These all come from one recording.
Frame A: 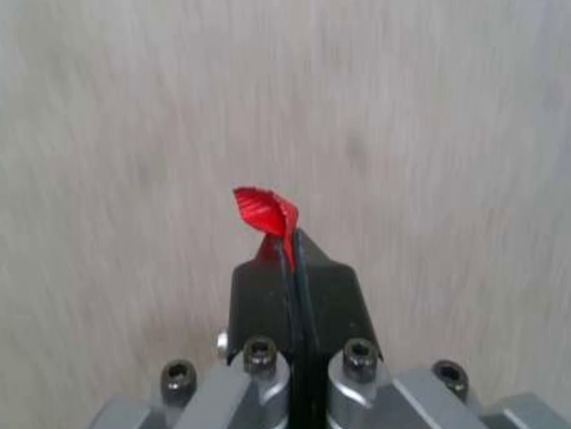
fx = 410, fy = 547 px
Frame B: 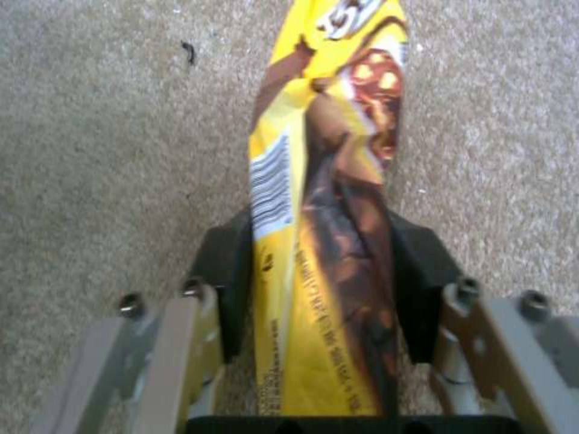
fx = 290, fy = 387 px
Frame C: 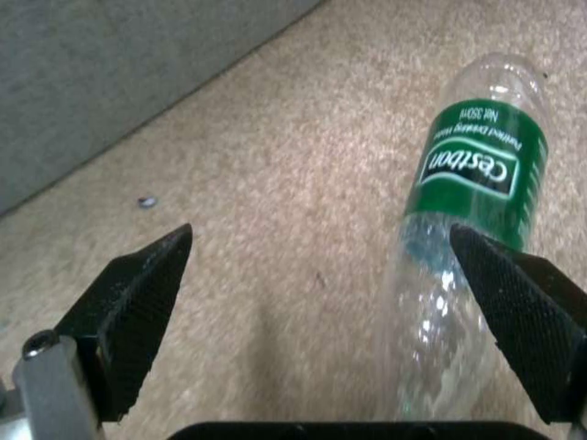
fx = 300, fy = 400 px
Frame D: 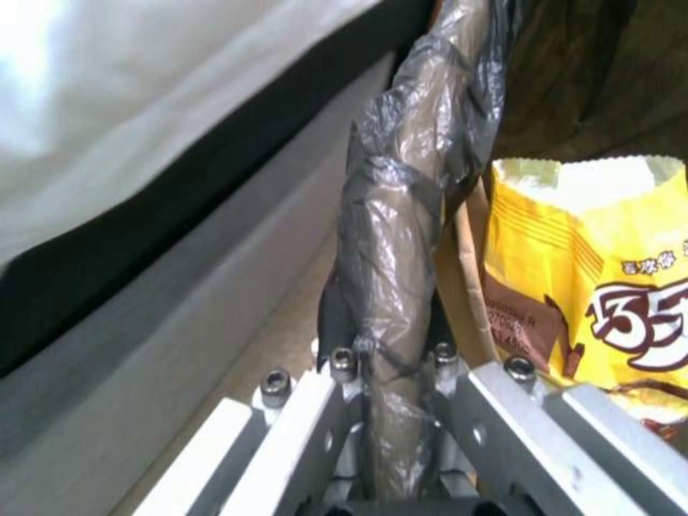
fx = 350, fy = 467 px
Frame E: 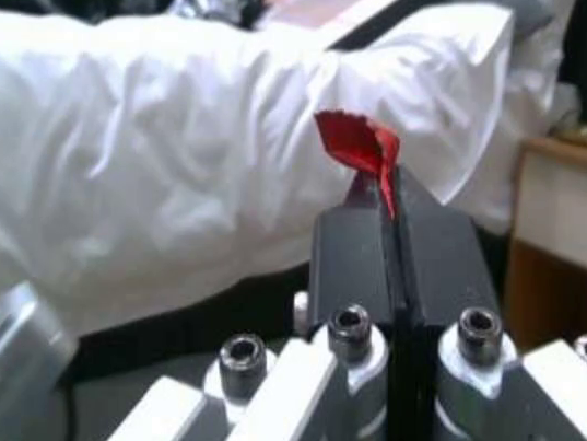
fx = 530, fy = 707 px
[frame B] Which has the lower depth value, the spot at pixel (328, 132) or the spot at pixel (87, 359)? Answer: The spot at pixel (87, 359).
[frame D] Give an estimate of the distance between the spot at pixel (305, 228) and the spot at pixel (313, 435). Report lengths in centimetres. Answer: 35.7 cm.
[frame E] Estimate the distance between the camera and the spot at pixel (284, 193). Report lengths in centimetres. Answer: 76.7 cm.
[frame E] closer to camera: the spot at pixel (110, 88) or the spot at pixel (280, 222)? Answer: The spot at pixel (110, 88).
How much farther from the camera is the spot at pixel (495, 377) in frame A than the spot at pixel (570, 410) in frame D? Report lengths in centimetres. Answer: 12.7 cm.
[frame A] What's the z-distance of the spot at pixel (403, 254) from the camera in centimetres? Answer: 22.0 cm.
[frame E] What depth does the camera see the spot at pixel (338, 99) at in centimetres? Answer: 81.3 cm.
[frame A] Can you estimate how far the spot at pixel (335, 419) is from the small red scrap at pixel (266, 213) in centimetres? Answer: 6.3 cm.
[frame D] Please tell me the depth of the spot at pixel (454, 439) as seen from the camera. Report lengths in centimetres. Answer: 9.9 cm.
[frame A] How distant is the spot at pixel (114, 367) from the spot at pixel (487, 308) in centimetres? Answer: 18.7 cm.
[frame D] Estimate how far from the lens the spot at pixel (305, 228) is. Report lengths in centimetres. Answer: 43.2 cm.
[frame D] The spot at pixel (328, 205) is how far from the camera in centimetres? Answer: 46.3 cm.
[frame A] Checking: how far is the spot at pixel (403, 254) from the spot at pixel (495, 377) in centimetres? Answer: 6.3 cm.
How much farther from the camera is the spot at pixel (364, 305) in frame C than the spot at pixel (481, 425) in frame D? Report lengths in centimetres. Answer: 12.6 cm.
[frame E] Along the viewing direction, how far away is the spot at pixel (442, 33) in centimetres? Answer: 90.4 cm.
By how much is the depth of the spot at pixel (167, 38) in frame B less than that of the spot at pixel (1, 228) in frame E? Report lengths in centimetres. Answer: 38.8 cm.
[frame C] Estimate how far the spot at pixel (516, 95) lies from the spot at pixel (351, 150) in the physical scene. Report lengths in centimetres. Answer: 11.9 cm.
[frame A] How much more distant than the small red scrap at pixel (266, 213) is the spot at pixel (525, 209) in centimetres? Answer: 11.8 cm.
